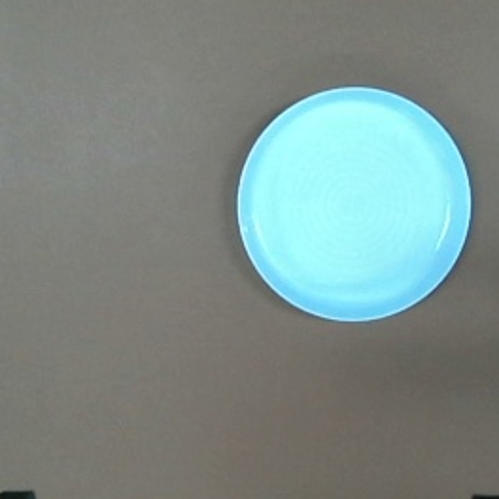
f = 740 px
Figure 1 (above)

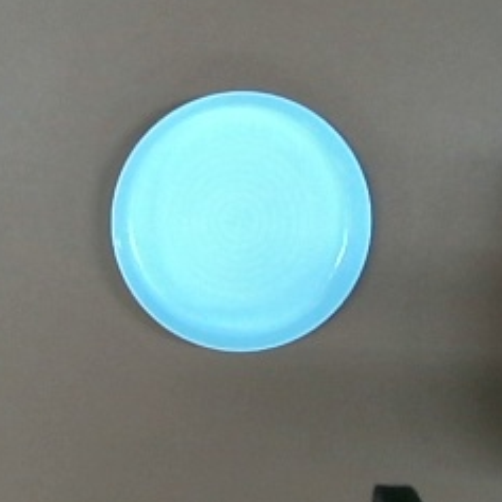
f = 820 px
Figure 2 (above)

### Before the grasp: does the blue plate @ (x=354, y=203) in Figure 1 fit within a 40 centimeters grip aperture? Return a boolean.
true

